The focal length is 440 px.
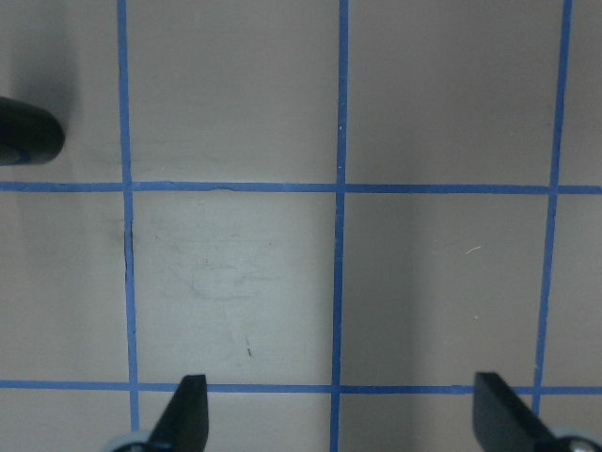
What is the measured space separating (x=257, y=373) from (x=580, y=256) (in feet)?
1.31

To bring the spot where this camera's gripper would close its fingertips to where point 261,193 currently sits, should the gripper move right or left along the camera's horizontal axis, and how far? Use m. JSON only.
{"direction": "left", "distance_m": 0.061}

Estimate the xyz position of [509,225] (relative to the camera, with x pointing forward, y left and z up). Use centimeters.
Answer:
(49.5, -23.2, 0.0)

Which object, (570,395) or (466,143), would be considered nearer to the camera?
(466,143)

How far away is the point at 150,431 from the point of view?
1.719 feet

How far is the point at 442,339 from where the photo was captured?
51.0cm

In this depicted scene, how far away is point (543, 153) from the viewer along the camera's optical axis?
0.49 metres

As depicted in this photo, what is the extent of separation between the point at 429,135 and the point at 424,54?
0.09 m

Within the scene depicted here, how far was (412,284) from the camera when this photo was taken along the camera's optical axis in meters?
0.50

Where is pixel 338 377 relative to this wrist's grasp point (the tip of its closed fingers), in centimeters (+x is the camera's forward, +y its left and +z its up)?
(35.5, -2.7, -12.1)

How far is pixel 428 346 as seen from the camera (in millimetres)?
511

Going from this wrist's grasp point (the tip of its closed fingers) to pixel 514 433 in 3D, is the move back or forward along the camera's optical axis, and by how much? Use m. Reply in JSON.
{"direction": "back", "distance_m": 0.044}

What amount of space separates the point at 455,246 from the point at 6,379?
55.3 cm

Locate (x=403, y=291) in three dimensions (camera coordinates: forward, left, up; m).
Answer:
(0.504, -0.114, -0.077)

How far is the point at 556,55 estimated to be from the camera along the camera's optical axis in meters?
0.47

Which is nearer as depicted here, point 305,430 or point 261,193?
point 261,193

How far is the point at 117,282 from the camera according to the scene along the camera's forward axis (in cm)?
50.3

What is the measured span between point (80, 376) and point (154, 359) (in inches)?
3.62

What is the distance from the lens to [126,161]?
488mm

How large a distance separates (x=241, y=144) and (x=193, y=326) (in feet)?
0.71

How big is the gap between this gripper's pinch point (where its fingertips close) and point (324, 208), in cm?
34.2

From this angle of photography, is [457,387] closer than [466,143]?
No

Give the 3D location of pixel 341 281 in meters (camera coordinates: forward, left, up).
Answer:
(0.503, -0.042, -0.065)

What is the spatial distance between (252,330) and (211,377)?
0.250 feet

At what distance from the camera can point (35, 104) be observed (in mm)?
482
